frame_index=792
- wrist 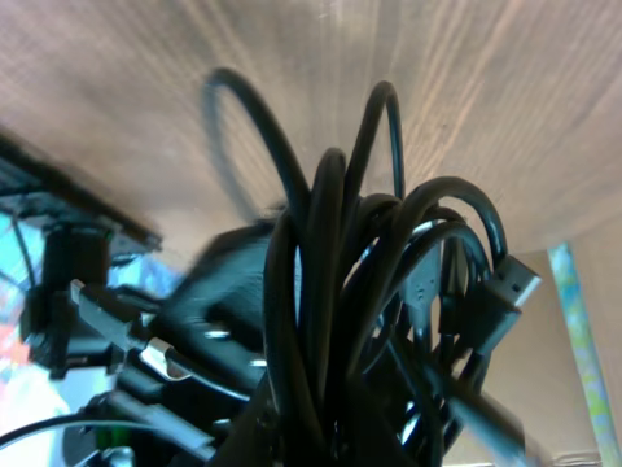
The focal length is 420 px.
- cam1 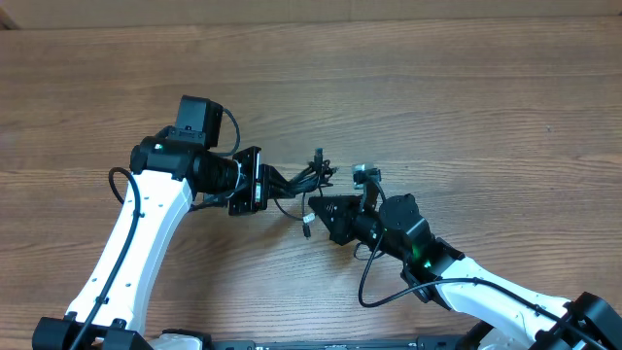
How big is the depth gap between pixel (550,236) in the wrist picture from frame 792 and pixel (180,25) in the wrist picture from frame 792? 56.5 centimetres
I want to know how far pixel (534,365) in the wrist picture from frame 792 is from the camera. 86.3 centimetres
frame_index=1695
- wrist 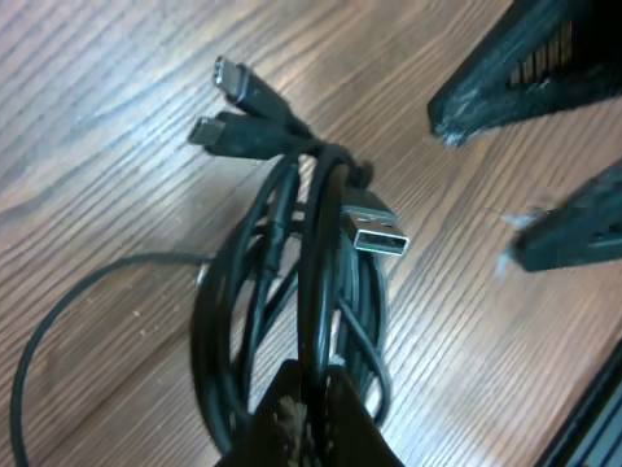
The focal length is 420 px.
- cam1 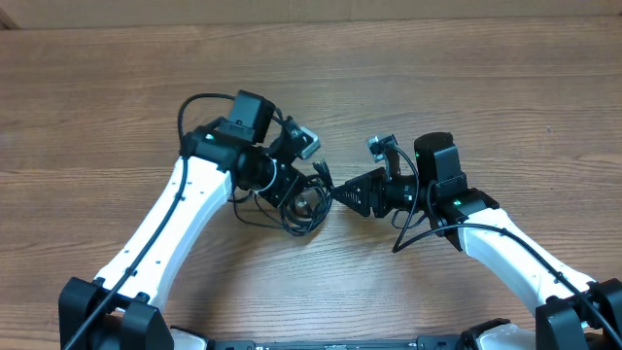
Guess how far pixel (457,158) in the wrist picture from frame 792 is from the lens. 43.3 centimetres
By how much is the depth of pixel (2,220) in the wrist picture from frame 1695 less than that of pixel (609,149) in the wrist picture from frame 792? 24.8 centimetres
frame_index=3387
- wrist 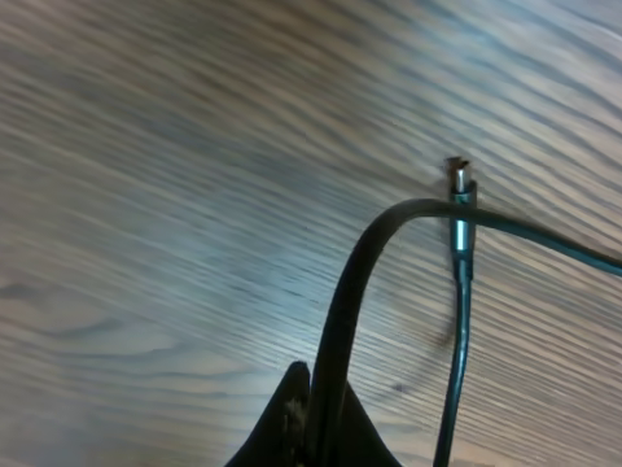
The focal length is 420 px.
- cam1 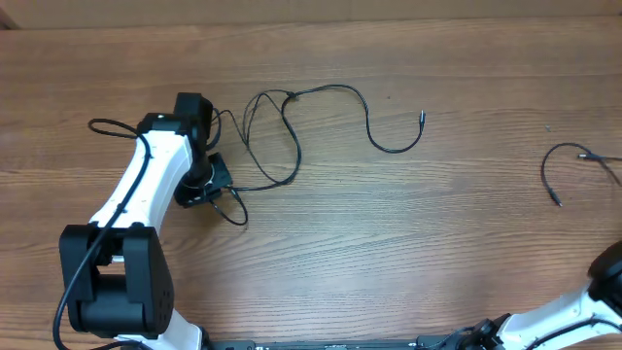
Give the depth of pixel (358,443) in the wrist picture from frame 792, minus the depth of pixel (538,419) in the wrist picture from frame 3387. -12.3 centimetres
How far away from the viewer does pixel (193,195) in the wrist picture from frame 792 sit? 46.0 centimetres
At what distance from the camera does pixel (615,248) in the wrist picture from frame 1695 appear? 10.3 centimetres
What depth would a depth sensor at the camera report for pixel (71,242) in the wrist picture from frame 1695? 20.6 centimetres
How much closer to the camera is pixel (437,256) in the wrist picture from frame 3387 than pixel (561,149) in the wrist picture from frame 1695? 15.4 centimetres
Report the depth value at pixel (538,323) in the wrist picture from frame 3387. 15.9 centimetres
